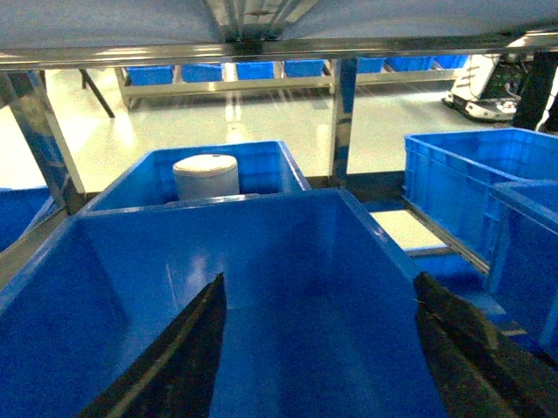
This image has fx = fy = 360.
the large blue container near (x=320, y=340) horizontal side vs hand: right
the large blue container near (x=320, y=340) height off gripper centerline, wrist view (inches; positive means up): -11.7
